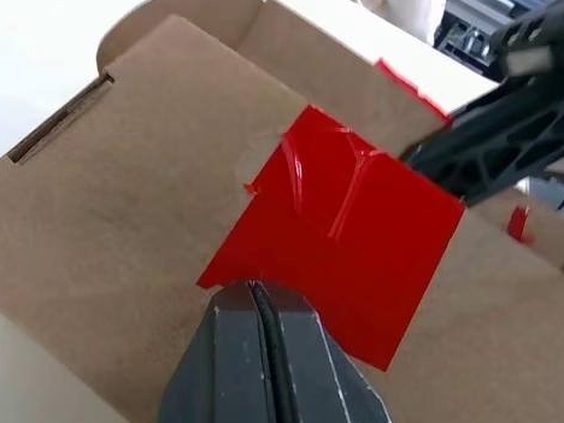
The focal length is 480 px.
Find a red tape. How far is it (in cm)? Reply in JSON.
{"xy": [333, 230], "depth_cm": 11.0}
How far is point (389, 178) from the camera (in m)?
0.116
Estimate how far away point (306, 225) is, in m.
0.110
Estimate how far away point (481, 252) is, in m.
0.116
